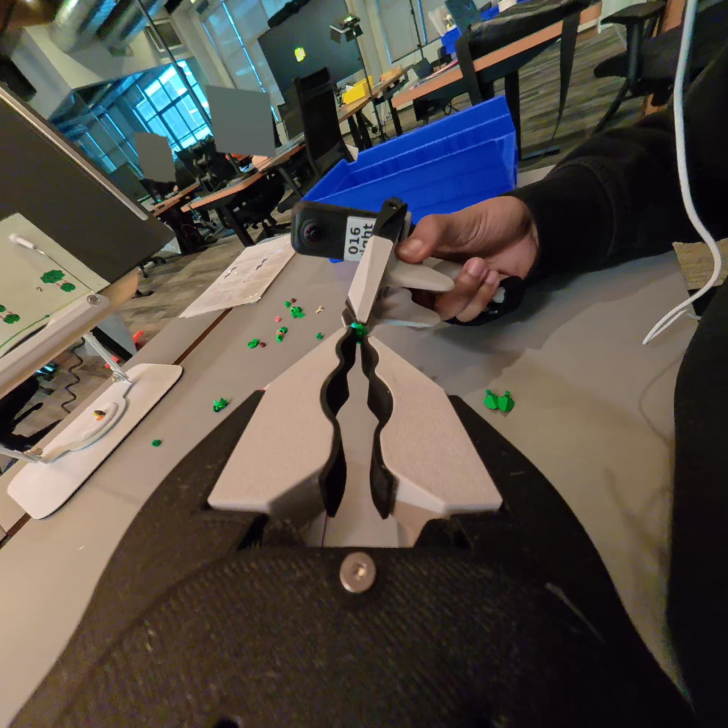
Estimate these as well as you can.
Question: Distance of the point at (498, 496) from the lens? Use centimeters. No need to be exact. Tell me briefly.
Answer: The range from the camera to the point at (498, 496) is 7 cm.

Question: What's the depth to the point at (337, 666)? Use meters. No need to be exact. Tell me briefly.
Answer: The distance from the camera to the point at (337, 666) is 0.04 m.

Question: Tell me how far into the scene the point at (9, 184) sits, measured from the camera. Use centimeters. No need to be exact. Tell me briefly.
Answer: From the lens, the point at (9, 184) is about 33 cm away.

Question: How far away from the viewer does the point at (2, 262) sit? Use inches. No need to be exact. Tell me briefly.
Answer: Relative to the camera, the point at (2, 262) sits at a depth of 12 in.

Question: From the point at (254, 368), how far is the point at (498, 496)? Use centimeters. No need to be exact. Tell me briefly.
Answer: A string stretched from the point at (254, 368) to the point at (498, 496) would measure 36 cm.

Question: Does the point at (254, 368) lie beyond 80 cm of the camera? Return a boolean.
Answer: false

